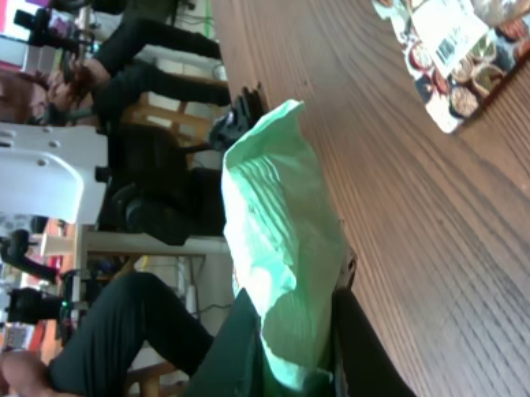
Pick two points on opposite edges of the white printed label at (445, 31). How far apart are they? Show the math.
True size: about 3.5 cm
Edge pixels: (425, 44), (474, 14)
Apparent size = sqrt((474 - 425)^2 + (44 - 14)^2) = 57 px
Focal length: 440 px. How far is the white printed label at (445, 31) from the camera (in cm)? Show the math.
Depth = focal length * true size / apparent size = 440 * 3.5 / 57 = 27.0 cm
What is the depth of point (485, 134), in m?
0.27
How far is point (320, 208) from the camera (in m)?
0.09
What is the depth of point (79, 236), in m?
1.35
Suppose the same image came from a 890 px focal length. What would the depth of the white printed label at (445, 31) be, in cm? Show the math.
Depth = focal length * true size / apparent size = 890 * 3.5 / 57 = 54.6 cm
